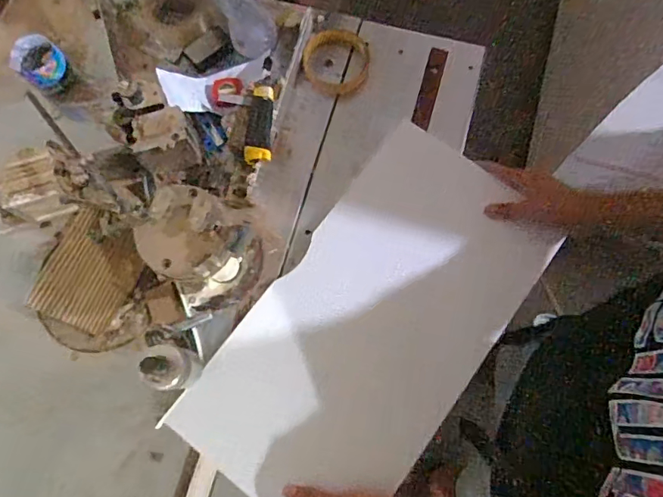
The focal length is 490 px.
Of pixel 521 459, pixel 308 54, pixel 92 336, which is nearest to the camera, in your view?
pixel 521 459

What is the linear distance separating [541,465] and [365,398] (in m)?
0.24

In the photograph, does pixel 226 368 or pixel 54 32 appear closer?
pixel 226 368

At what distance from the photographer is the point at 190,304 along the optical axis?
0.70 m

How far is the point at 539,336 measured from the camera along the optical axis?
0.67 m

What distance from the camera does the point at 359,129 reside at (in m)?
0.79

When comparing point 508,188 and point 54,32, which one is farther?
point 54,32

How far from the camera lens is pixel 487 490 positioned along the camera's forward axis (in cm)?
61.0

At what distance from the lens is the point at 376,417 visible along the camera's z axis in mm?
675

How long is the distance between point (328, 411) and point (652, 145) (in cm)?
90.3

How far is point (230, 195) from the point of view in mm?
748

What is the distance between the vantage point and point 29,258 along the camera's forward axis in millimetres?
764

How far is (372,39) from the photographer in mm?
831

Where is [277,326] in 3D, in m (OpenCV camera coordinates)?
(-0.075, 0.108, 0.672)

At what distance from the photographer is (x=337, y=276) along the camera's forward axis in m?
0.69

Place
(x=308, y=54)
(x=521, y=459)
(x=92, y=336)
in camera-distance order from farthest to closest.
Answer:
1. (x=308, y=54)
2. (x=92, y=336)
3. (x=521, y=459)

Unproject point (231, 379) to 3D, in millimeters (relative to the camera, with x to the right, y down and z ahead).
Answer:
(-133, 174, 648)

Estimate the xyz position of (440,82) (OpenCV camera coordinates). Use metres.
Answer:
(0.185, -0.281, 0.826)

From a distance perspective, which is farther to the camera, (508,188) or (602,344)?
(508,188)

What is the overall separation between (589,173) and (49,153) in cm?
108.9

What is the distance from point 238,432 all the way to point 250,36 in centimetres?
60.2

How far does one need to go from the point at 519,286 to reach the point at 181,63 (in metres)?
0.66

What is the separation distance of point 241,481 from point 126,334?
0.26 metres
